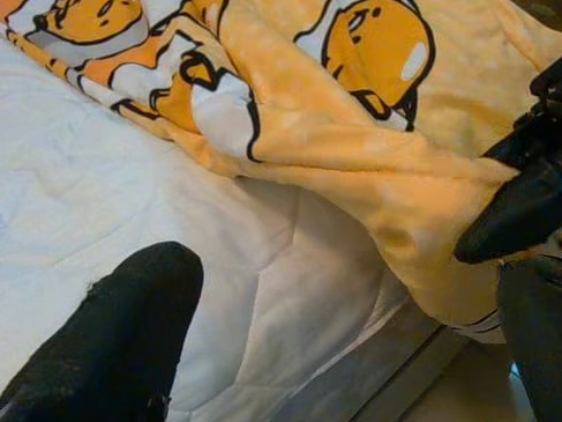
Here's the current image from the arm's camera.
What distance separates the point at [189, 406] from the camera, in centimetres? Number only.
Answer:
32.3
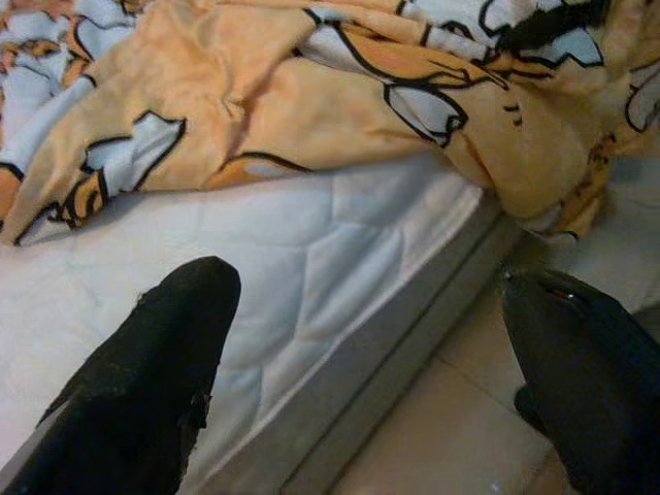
What distance separates the point at [72, 110] from the camera, in centimetres? Number only.
Answer:
36.6
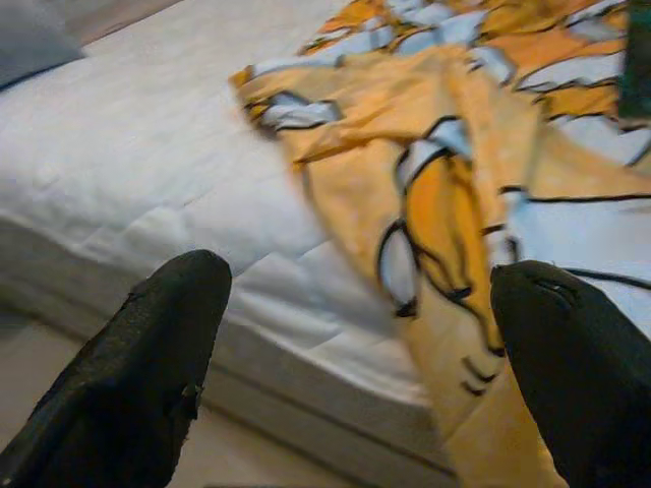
What distance separates the point at [298, 32] from the camera, in centimetres? Number only.
Answer:
82.6
